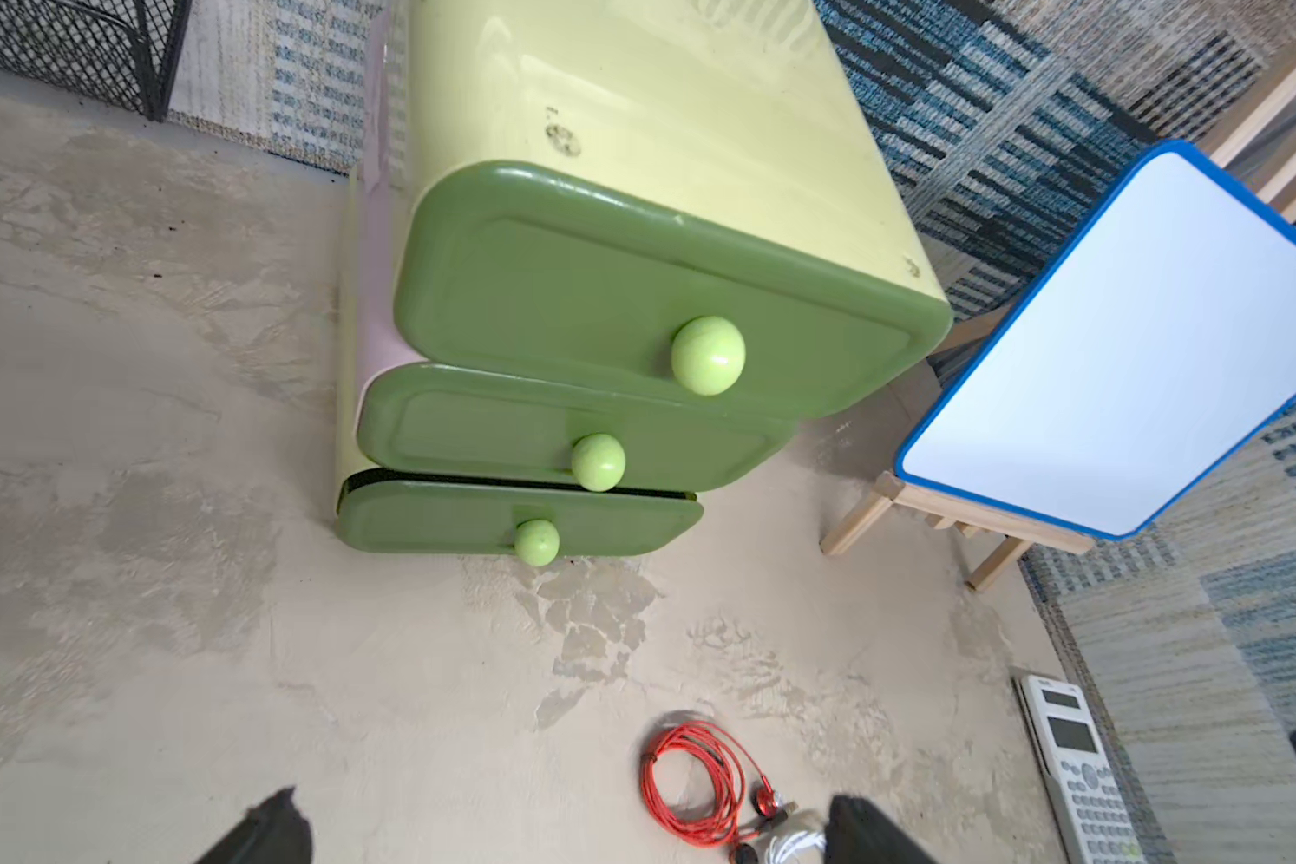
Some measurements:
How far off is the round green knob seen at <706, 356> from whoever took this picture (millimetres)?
180 mm or so.
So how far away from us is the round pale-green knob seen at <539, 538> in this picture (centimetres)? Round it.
About 30 cm from the camera.
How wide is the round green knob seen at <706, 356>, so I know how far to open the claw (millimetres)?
Around 22 mm across.
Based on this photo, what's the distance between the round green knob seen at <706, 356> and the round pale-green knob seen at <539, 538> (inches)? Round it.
approx 6 in
